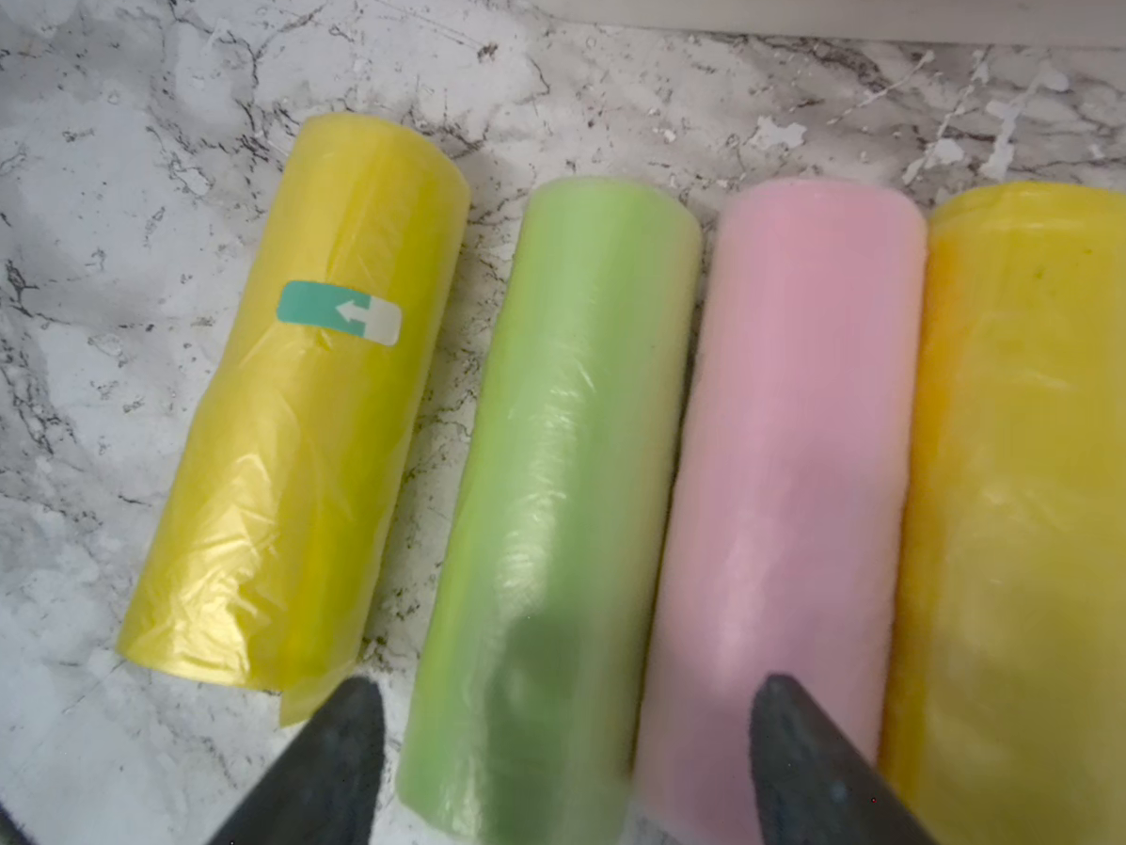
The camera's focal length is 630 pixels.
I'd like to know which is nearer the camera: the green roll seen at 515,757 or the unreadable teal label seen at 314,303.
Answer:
Looking at the green roll seen at 515,757 and the unreadable teal label seen at 314,303, the camera sits closer to the green roll.
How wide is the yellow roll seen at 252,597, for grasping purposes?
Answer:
A grasp on the yellow roll seen at 252,597 requires a jaw opening of about 4.7 centimeters.
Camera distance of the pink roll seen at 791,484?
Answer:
Seen from the camera, the pink roll seen at 791,484 lies at a depth of 12.7 centimeters.
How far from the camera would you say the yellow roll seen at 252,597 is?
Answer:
The depth of the yellow roll seen at 252,597 is 13.2 centimeters.
